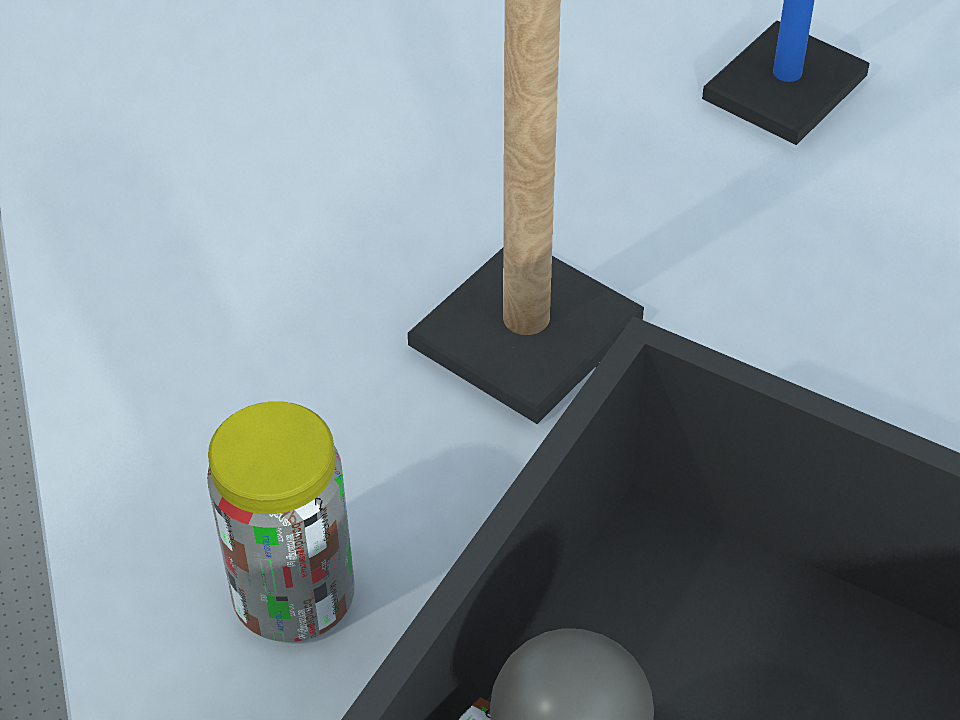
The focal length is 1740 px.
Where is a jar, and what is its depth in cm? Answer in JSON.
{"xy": [281, 520], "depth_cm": 82.1}
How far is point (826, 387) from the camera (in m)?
1.015
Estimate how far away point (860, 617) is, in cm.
90.8
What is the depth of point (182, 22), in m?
1.242
